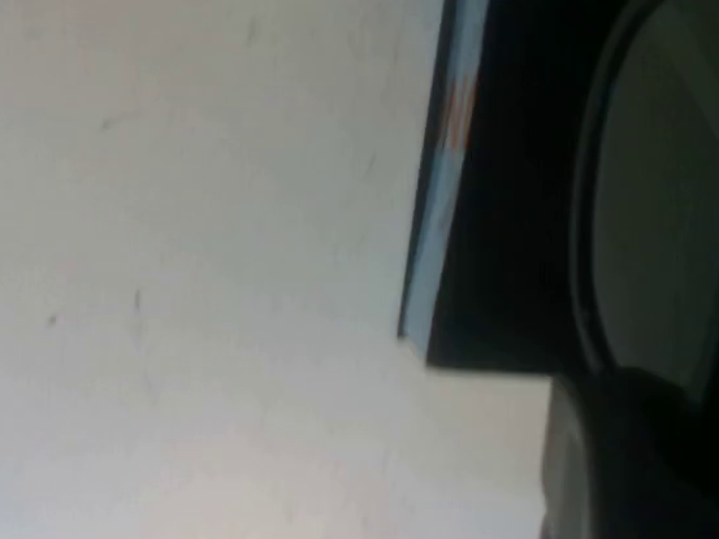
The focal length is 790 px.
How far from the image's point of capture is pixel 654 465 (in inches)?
3.47

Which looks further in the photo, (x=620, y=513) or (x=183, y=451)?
(x=183, y=451)

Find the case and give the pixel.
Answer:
(445, 155)

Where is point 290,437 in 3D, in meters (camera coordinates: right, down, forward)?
(-0.023, 0.055, 0.256)

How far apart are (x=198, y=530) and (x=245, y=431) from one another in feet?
0.119

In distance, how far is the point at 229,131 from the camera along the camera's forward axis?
24.3 cm

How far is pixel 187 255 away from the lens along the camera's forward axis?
246 mm

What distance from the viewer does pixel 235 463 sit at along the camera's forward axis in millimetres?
256

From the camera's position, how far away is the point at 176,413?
0.827 ft

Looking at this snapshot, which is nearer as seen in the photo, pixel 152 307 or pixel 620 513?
pixel 620 513

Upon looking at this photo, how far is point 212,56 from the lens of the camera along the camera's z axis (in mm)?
241

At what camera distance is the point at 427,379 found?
0.258 m

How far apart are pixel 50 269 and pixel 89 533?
8.6cm

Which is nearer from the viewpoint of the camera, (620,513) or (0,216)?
(620,513)

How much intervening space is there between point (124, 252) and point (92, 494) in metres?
0.079

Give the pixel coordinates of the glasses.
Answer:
[671, 181]

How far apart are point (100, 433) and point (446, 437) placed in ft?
0.367

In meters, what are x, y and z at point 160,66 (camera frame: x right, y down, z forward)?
(-0.060, -0.061, 0.239)

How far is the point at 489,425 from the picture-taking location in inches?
10.33
